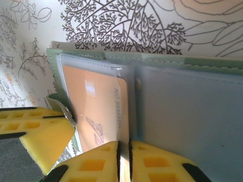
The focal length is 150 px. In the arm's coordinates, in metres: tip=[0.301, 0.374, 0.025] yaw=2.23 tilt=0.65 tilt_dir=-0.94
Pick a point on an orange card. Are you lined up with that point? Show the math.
Orange card: at (95, 106)
Where the gripper would land if lowered vertically: (124, 147)
Error right in the image ~ -0.022 m
Error up in the image ~ 0.022 m
Image right, in the arm's axes = (cos(yaw), sin(yaw)) = (cos(2.23), sin(2.23)) = (-0.612, 0.790)
Image up, in the arm's axes = (-sin(yaw), cos(yaw)) = (-0.790, -0.612)
Move = error right * image right + error up * image up = -0.022 * (-0.612, 0.790) + 0.022 * (-0.790, -0.612) = (-0.004, -0.031) m
Goal = tip + move = (0.301, 0.374) + (-0.004, -0.031) = (0.297, 0.343) m
Distance to move = sqrt((-0.004)**2 + (-0.031)**2) = 0.031 m
Lined up (within 0.02 m)? 0.031 >= 0.02, so no
